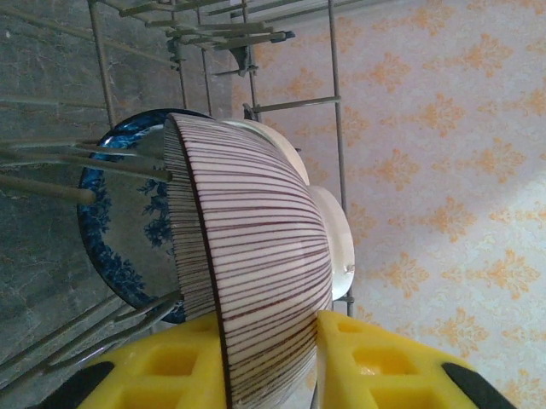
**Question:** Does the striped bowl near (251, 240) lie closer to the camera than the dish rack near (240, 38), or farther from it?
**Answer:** closer

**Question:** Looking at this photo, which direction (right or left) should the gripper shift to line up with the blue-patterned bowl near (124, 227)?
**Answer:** left

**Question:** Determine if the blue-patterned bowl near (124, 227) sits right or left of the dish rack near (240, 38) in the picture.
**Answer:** left

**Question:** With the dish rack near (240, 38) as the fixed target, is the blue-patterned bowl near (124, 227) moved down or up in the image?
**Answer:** up

